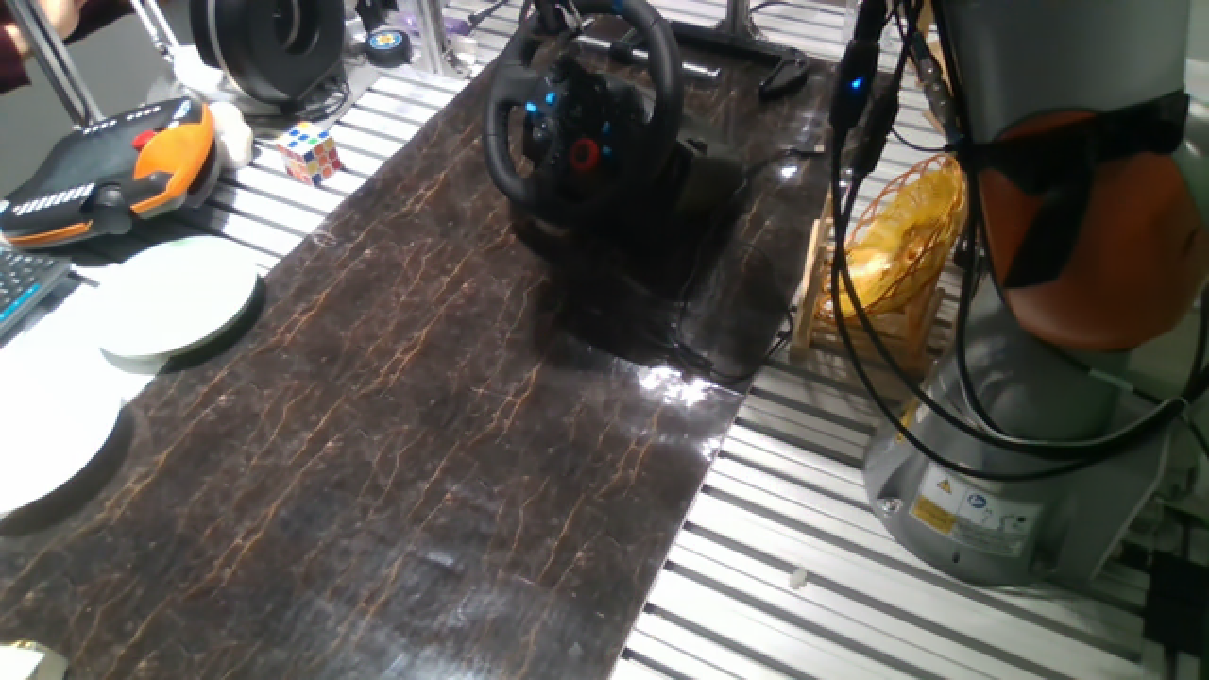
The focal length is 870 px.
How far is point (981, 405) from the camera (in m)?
0.67
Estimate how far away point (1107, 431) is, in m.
0.64
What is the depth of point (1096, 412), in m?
0.64
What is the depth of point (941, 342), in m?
0.71
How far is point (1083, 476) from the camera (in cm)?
65.4
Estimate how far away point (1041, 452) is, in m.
0.65
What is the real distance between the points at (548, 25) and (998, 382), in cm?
53.2
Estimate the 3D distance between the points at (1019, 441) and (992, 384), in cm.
4.6
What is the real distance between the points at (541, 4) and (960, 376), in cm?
52.4
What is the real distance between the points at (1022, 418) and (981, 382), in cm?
3.9
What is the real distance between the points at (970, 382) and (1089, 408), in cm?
8.3
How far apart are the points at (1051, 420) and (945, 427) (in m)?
0.08
